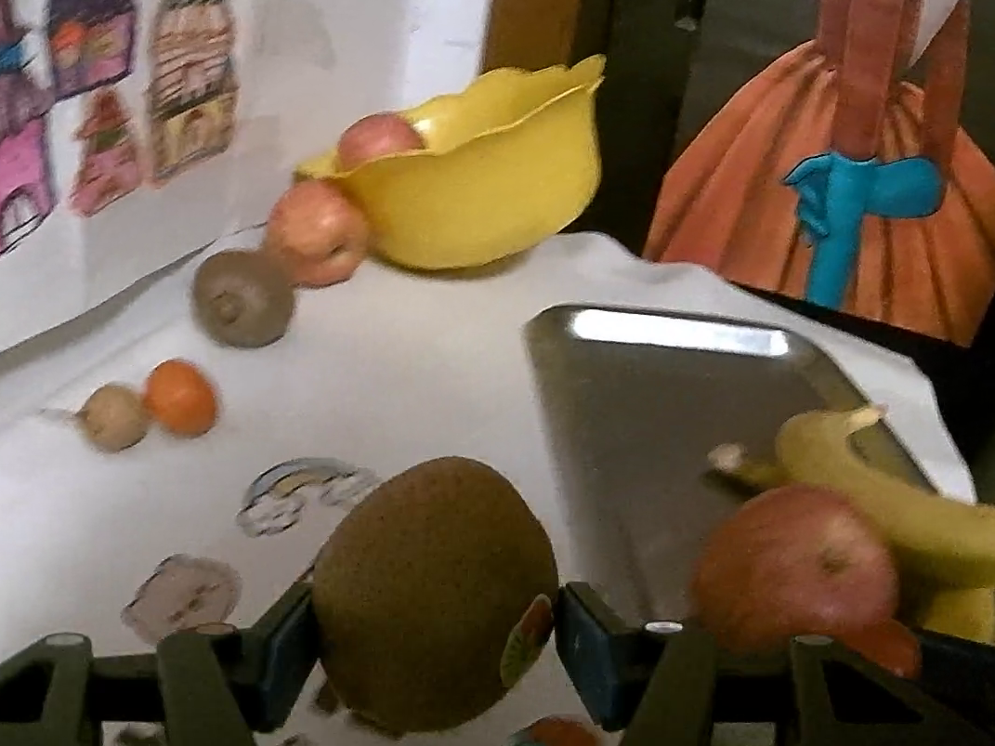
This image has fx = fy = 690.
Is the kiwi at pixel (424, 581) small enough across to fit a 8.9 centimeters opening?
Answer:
yes
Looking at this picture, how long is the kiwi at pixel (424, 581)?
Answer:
6.1 centimeters
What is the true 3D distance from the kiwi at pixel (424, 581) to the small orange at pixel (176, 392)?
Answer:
17.8 centimeters
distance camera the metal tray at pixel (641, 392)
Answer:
37.0 centimeters
